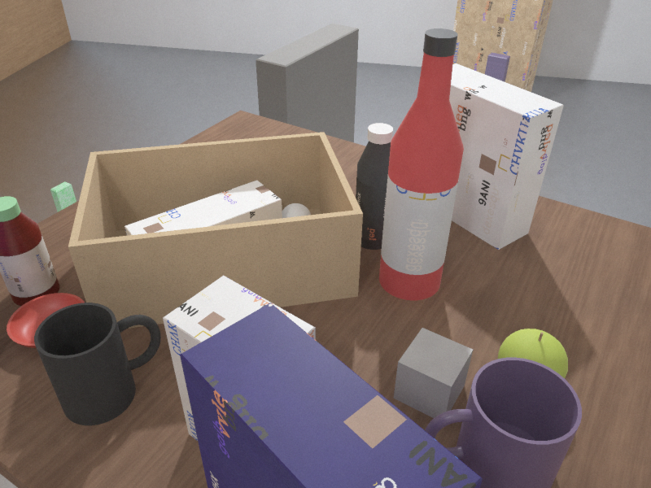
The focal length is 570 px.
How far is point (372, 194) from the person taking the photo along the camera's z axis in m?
0.71

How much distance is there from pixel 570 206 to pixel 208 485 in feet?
2.19

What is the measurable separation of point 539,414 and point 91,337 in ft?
1.40

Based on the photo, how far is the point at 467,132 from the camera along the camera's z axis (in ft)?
2.40

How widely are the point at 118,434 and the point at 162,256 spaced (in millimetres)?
177

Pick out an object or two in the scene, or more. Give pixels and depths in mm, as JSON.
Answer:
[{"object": "block", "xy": [432, 373], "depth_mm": 525}, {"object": "box", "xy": [500, 154], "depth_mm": 702}, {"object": "mug", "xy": [97, 370], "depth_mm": 504}]

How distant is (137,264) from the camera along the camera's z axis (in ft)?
1.94

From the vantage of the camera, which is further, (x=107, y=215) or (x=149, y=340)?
(x=107, y=215)

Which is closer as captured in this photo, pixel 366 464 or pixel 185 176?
pixel 366 464

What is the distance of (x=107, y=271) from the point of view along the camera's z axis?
59.0cm

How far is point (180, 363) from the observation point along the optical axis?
18.28 inches

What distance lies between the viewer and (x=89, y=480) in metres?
0.49

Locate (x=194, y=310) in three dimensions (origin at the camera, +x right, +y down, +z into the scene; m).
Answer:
(-0.103, 0.052, 0.448)

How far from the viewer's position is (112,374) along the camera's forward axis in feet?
1.71

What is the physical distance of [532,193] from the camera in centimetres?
74.1

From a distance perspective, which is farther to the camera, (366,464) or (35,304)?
(35,304)

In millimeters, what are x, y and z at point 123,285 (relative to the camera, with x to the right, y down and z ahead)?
(-214, 44, 605)

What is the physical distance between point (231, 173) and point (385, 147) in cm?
21.6
